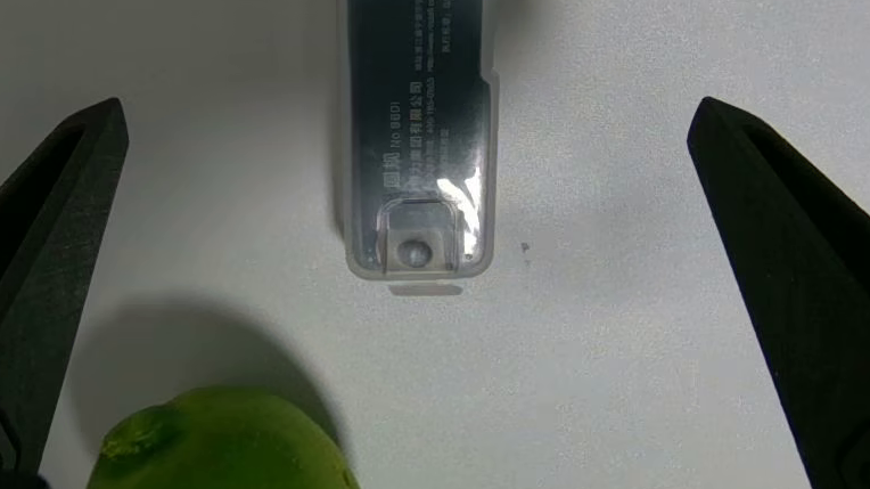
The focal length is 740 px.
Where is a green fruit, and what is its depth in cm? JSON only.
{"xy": [222, 470], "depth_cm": 15.3}
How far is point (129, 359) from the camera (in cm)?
20.7
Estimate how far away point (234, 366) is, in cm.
20.8
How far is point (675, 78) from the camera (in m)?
0.19
